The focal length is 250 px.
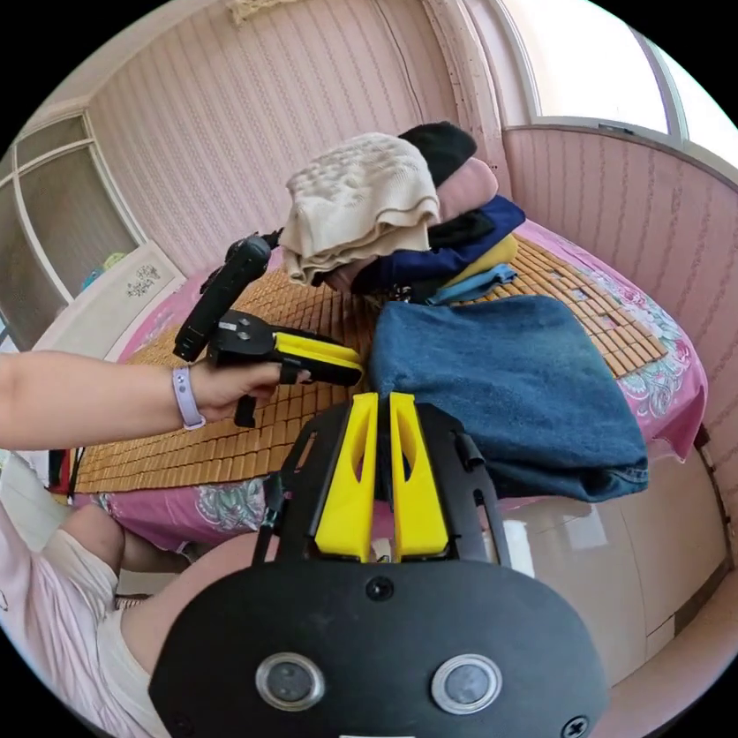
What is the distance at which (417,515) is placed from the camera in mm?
60

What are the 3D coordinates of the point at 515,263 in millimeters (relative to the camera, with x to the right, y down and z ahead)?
(318, -241, 466)

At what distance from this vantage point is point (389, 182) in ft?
0.85

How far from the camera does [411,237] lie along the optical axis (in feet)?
0.85

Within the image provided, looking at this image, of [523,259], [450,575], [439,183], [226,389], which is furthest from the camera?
[523,259]

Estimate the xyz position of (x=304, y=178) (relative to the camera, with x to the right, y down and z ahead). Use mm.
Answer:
(-109, -321, 343)

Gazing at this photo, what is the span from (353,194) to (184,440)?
0.52 metres

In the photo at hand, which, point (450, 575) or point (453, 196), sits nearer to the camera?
point (450, 575)

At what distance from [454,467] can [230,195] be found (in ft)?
7.40

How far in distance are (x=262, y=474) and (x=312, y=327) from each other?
304mm

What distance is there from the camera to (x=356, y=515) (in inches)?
2.45

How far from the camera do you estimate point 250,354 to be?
0.21m

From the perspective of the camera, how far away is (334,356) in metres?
0.27

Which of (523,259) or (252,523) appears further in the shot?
(523,259)

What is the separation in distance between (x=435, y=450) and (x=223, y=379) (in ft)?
0.69

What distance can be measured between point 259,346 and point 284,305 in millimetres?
460

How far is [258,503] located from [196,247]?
232.2cm

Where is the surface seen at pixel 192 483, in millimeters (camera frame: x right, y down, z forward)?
(-301, 182, 325)

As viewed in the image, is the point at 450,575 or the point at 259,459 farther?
the point at 259,459

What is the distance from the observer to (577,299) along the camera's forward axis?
0.34 meters

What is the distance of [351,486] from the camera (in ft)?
0.23

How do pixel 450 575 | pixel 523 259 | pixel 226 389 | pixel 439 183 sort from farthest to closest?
1. pixel 523 259
2. pixel 439 183
3. pixel 226 389
4. pixel 450 575

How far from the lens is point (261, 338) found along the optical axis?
0.23m
